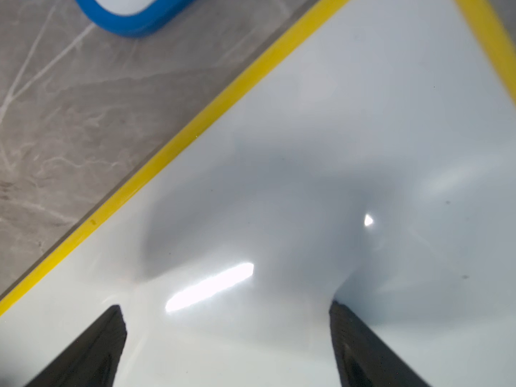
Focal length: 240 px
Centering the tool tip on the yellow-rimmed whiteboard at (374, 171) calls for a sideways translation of 5.1cm to the right.
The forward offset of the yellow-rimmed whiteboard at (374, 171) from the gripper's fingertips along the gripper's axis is 1.6cm.
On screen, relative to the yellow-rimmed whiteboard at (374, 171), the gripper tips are lower.
